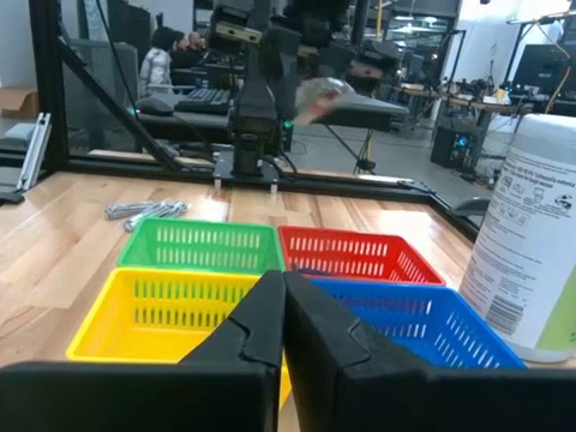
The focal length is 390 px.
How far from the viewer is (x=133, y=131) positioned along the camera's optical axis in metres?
0.71

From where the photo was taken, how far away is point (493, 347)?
304 mm

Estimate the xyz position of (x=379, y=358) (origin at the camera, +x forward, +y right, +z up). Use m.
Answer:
(0.062, 0.014, -0.022)

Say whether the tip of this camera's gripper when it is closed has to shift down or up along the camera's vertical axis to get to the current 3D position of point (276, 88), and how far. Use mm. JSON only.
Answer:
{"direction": "up", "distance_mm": 139}

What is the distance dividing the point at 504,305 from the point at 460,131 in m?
4.30

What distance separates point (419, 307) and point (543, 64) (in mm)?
4574

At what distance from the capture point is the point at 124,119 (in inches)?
27.25

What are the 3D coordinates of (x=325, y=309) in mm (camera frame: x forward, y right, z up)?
(80, 7, -19)

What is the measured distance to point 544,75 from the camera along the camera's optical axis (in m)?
3.98

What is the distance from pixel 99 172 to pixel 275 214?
0.36 meters

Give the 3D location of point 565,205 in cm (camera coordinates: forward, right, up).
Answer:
(33.0, 22.0, 0.8)

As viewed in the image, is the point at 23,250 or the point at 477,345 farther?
the point at 23,250

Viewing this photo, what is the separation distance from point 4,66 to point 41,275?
16.847 ft

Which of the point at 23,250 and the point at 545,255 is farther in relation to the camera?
the point at 23,250

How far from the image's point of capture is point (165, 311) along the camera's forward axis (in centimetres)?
33.3

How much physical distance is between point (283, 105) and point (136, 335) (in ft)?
0.80

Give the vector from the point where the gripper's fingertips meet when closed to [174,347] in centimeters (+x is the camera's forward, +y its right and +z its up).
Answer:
(21.2, -9.7, -9.3)

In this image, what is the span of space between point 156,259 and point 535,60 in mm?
4674

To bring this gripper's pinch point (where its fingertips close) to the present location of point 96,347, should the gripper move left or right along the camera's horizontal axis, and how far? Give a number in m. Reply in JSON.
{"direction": "left", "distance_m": 0.138}

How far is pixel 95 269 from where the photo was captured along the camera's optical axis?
0.42 meters

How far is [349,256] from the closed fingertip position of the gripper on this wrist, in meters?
0.37

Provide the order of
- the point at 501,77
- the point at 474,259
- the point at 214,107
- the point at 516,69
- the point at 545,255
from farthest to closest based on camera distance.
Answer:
1. the point at 501,77
2. the point at 516,69
3. the point at 214,107
4. the point at 474,259
5. the point at 545,255

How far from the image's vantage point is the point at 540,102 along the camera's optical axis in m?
3.79

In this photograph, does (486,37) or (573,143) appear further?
(486,37)

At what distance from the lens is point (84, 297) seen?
1.210ft

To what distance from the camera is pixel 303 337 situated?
0.259 ft

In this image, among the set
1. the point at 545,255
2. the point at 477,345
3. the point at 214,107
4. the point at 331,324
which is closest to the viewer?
the point at 331,324
